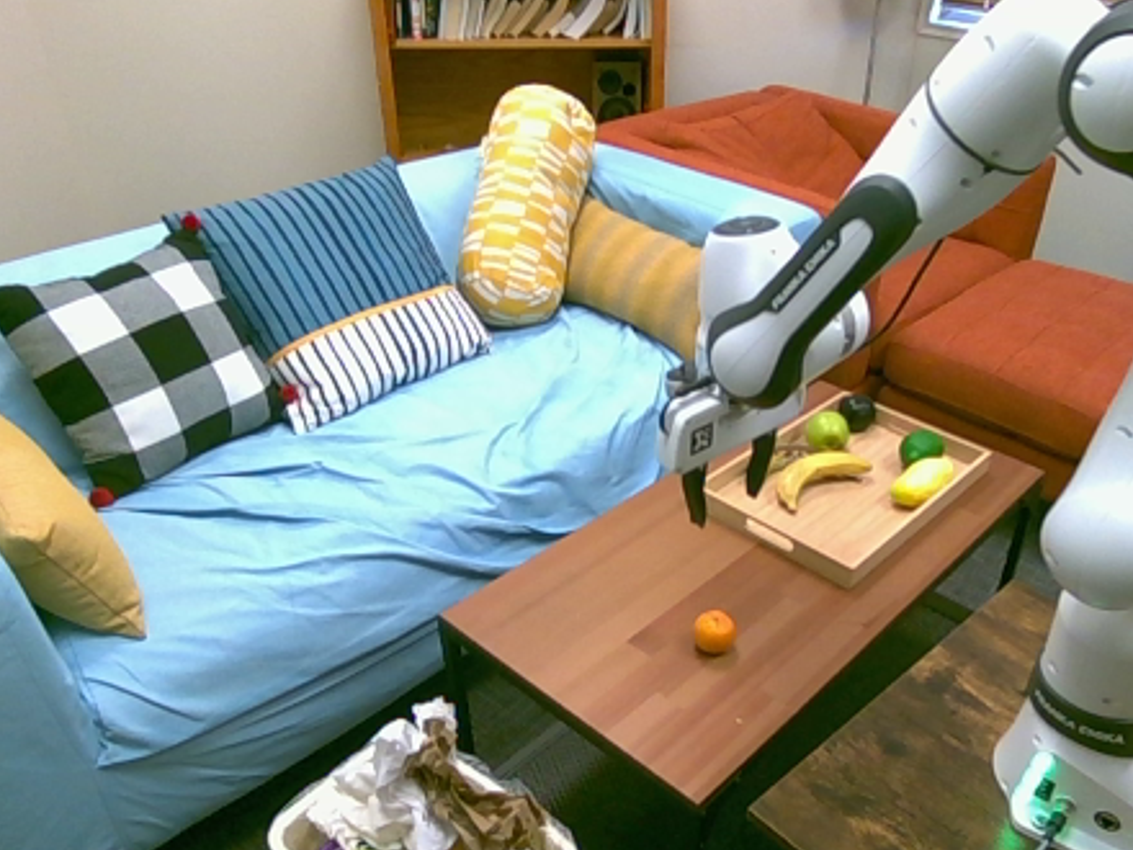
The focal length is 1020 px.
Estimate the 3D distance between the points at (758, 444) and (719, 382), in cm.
25.1
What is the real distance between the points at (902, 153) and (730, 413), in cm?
37.2
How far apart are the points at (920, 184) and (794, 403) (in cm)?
40.4
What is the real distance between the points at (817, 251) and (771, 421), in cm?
33.7
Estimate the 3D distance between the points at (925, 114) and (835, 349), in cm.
23.9
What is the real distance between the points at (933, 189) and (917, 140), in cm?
3.9
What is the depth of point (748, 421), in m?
1.12
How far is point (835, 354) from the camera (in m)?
0.96
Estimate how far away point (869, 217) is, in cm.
79.7
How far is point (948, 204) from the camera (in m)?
0.79
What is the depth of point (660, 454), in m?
1.09
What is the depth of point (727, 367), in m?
0.92
